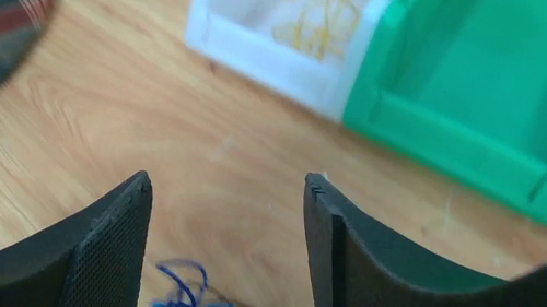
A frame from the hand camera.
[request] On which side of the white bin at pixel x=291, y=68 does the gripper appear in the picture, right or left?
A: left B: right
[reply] A: left
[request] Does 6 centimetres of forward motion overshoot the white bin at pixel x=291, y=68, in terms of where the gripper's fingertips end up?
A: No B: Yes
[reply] A: No
